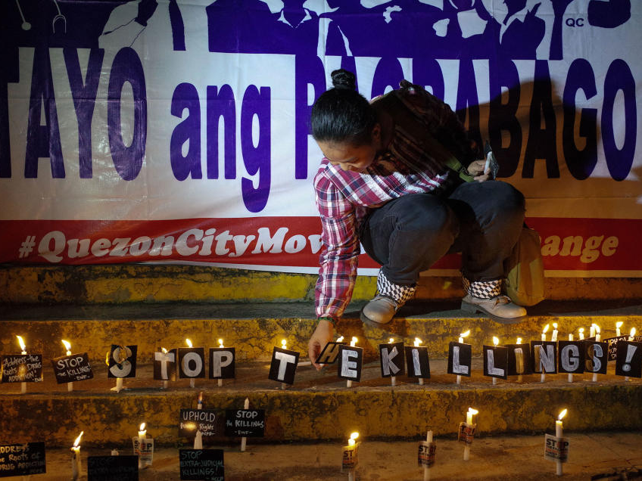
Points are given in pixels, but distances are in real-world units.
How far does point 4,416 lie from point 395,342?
198 centimetres

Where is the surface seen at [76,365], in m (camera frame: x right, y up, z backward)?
(-1.20, -0.62, -2.69)

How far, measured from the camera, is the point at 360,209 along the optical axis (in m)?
3.24

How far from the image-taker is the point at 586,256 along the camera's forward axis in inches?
151

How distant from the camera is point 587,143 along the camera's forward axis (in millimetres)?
3843

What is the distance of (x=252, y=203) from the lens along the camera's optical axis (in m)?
3.72

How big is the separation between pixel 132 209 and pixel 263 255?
36.5 inches

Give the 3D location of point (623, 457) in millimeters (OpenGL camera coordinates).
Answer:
(1399, -1007, -2573)

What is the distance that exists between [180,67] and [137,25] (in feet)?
1.27

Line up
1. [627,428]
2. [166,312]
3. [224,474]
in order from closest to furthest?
[224,474] < [627,428] < [166,312]

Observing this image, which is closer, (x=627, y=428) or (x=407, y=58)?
(x=627, y=428)

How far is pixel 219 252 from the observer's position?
12.2 feet

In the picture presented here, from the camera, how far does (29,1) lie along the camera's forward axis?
3.54 m

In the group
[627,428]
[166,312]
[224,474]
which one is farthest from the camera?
[166,312]

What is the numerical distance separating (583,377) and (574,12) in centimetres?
249

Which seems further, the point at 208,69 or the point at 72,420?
the point at 208,69

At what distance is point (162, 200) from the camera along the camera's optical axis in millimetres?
3673

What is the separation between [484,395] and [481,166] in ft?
3.96

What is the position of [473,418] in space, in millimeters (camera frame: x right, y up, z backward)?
(761, -890, -2759)

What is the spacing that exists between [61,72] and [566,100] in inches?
134

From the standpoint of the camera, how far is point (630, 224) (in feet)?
12.7

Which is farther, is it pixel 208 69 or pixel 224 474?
pixel 208 69

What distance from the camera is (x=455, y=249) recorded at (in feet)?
10.7
